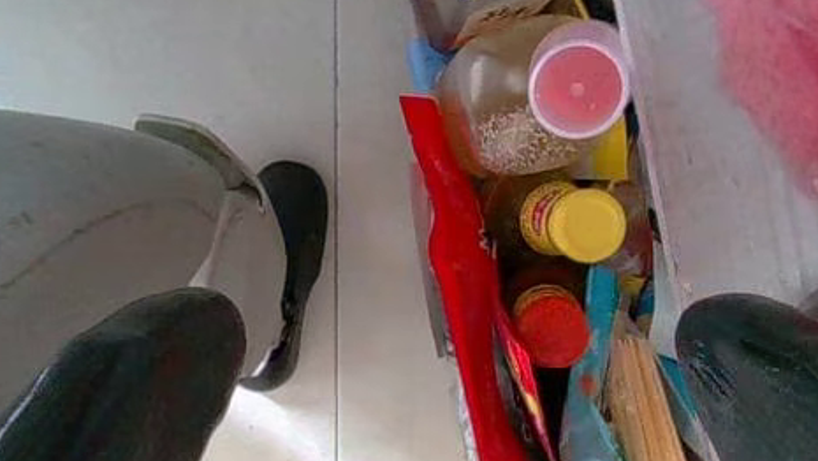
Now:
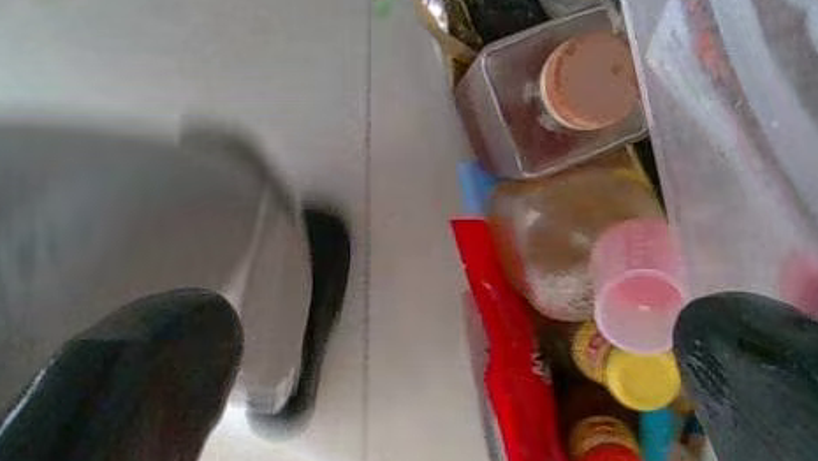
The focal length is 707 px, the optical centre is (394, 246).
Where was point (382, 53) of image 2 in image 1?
out of view
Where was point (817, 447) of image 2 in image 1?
on the gripper
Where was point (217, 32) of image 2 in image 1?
out of view
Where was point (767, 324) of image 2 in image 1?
on the gripper
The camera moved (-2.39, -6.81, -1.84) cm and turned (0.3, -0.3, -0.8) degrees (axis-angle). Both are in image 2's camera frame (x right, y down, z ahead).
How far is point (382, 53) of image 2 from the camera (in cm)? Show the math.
In image 1: out of view, so can't triangulate
Depth ~ 62.2 cm
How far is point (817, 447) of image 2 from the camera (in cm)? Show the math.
In image 1: it moves with the camera, so can't triangulate
Depth ~ 7.0 cm
